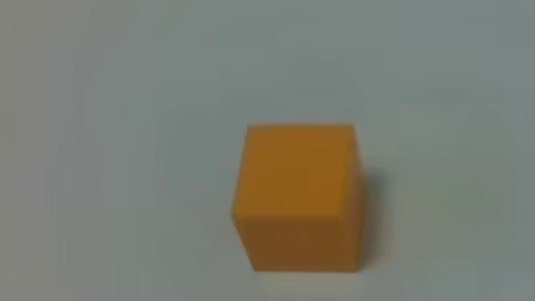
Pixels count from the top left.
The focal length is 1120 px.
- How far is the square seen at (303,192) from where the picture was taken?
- Around 39.3 cm
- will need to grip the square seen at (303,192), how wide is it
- Around 4.9 cm
